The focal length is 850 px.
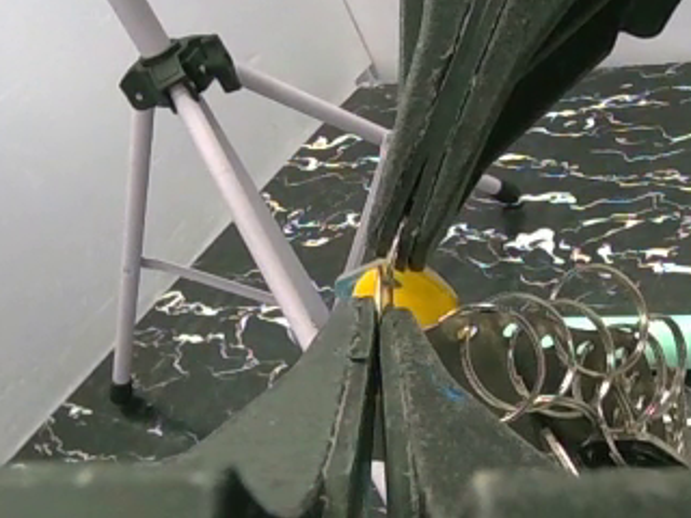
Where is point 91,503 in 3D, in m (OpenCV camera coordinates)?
(-0.010, 0.010, 0.034)

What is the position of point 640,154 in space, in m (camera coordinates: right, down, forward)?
(0.246, -0.088, 0.692)

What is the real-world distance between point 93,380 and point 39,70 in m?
0.27

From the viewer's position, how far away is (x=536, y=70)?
0.17 metres

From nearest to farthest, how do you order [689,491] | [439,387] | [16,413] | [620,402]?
[689,491], [439,387], [620,402], [16,413]

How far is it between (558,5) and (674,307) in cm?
45.8

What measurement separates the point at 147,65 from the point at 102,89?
0.30m

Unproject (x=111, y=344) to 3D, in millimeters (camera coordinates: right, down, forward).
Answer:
(-217, 78, 802)

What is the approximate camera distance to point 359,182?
2.784 feet

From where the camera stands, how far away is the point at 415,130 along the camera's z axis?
0.476ft

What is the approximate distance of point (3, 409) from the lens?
72.9 cm

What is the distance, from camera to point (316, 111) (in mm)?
569

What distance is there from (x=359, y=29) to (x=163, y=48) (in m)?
0.57

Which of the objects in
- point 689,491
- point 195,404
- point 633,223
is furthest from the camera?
point 195,404

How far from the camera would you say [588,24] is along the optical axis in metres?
0.17

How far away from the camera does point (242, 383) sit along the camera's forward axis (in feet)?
2.22

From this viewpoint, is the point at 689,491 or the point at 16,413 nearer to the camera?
the point at 689,491

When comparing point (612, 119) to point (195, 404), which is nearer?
point (195, 404)

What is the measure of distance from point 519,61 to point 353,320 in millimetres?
52

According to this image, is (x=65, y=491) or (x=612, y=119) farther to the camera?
(x=612, y=119)

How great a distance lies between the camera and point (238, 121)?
89.8 centimetres

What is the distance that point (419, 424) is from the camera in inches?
3.54

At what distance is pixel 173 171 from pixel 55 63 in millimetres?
162
